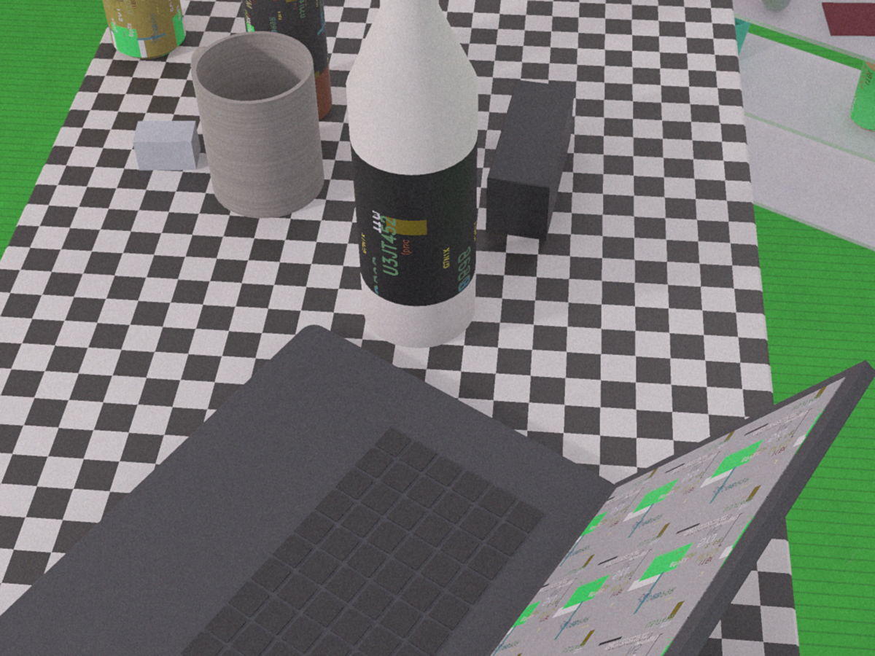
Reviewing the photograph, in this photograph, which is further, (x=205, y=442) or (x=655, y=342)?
(x=655, y=342)

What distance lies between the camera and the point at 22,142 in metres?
2.248

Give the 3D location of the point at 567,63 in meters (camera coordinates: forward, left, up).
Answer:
(1.071, -0.107, 0.217)

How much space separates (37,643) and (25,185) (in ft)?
5.228

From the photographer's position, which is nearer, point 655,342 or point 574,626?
point 574,626

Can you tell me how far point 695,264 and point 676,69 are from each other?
227 mm

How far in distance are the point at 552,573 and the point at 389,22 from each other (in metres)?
0.314

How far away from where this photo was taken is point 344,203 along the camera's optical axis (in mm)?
959

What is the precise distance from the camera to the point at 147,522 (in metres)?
0.757

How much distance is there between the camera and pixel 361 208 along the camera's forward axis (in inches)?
31.34

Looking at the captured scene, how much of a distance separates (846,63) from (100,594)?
199.6cm

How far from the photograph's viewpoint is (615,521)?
2.307 ft

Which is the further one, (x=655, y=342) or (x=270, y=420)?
(x=655, y=342)

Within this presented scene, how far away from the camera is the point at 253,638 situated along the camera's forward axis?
0.704 m

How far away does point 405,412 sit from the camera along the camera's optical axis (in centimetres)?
80.9

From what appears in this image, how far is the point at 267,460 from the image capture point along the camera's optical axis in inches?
30.94

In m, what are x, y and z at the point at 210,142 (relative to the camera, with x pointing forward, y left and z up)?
(0.917, 0.160, 0.130)

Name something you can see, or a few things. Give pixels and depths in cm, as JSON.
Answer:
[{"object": "mug", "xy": [263, 134], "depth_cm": 89.3}]
